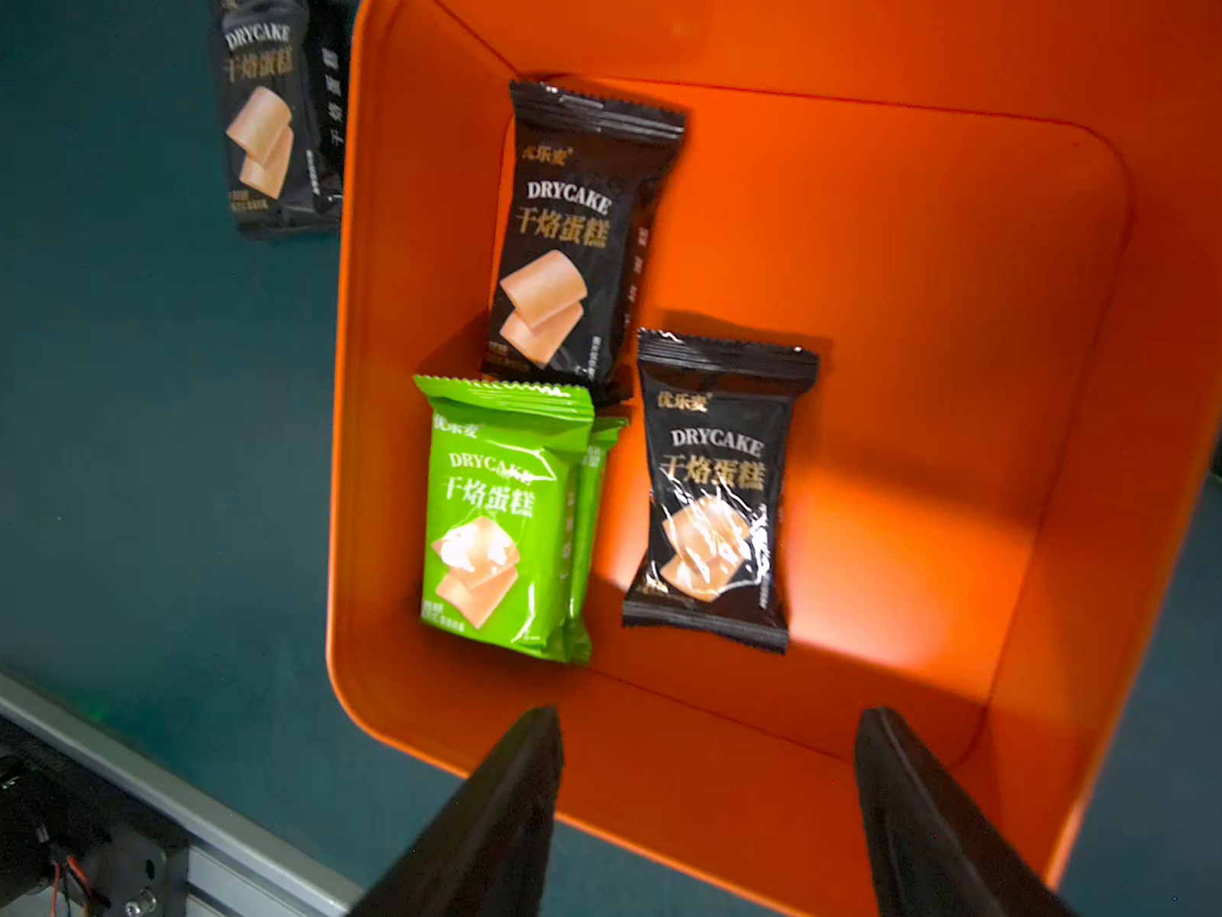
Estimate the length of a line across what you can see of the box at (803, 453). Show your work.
Physical span: about 19.4 cm
Endpoints: (334, 441), (1208, 465)
Span in the image = sqrt((1208 - 334)^2 + (465 - 441)^2) = 874 px
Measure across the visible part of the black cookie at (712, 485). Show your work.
Physical span: about 8.7 cm
Endpoints: (697, 631), (729, 339)
Span in the image = sqrt((729 - 697)^2 + (631 - 339)^2) = 294 px
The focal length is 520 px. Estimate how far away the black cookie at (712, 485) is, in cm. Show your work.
Distance from the camera = focal length * physical span / span in the image = 520 * 8.7 / 294 = 15.4 cm
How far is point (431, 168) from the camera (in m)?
0.15
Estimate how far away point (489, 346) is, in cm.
16.7
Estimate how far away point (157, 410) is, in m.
0.23
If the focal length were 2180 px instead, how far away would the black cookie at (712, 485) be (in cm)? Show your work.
Distance from the camera = focal length * physical span / span in the image = 2180 * 8.7 / 294 = 64.5 cm
